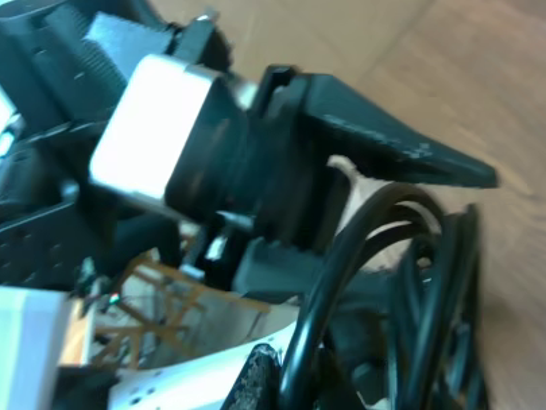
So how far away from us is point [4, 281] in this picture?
24.8 centimetres from the camera.
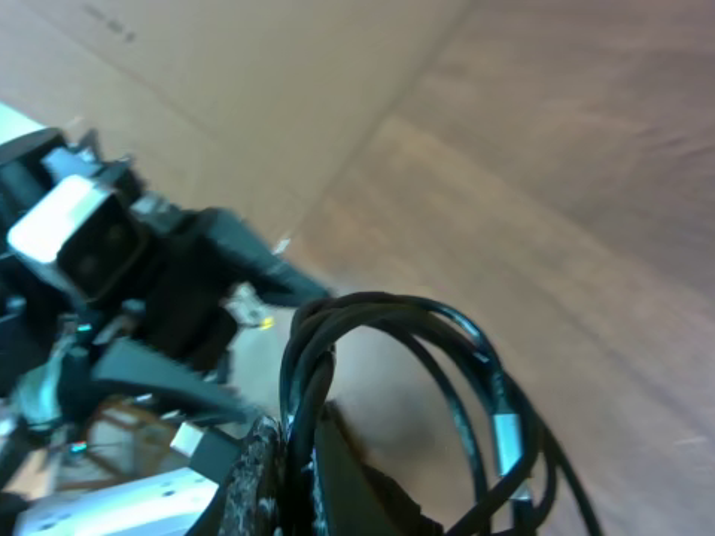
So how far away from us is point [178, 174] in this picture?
85.2 centimetres from the camera.
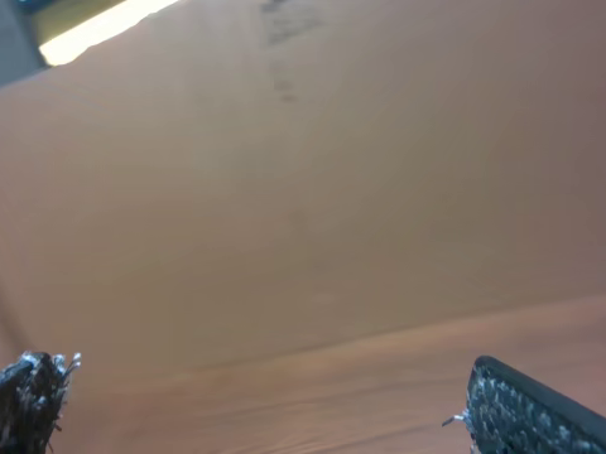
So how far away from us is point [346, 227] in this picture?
81.9 centimetres from the camera.
